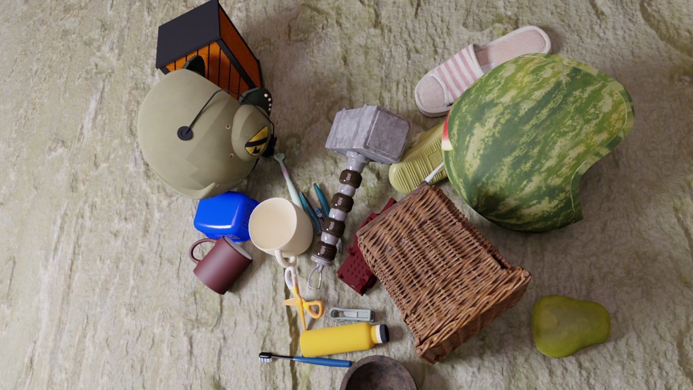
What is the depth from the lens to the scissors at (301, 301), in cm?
84.9
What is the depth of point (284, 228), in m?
0.841
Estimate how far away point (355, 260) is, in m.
0.819
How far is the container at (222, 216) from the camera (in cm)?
97.3
